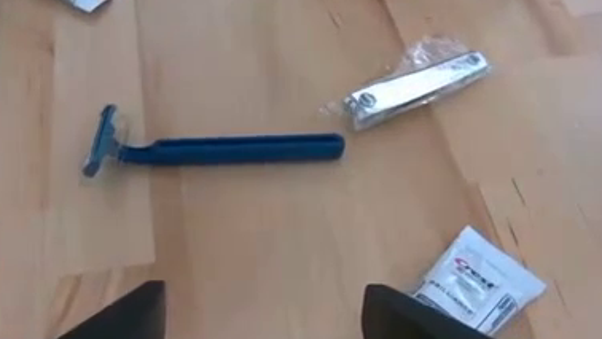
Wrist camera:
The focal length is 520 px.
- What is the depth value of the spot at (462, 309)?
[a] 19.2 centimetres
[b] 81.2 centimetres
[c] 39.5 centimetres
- a
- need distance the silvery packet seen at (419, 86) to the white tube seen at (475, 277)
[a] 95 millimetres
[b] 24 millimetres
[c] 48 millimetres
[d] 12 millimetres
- a
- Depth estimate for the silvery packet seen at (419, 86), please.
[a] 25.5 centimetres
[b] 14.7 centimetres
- a
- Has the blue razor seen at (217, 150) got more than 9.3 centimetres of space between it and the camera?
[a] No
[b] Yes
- b
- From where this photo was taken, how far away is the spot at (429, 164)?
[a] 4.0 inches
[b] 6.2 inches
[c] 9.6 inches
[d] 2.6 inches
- c
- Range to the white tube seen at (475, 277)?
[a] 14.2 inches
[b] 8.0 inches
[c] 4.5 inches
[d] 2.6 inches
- b
